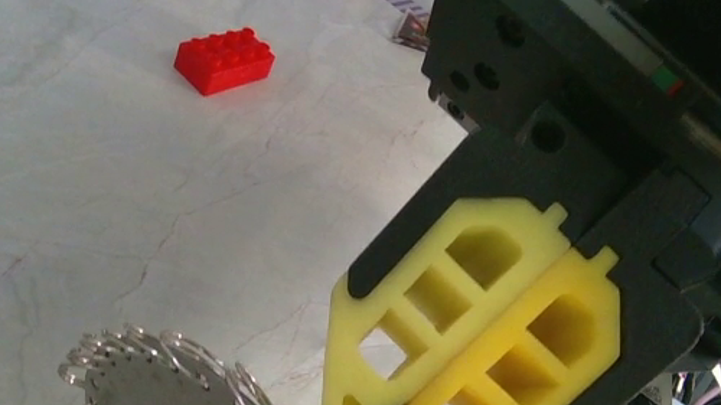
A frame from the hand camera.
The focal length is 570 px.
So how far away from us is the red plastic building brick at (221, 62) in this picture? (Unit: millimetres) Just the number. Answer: 369
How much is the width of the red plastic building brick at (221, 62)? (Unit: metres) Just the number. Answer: 0.034
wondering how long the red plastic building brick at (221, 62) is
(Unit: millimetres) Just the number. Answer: 64
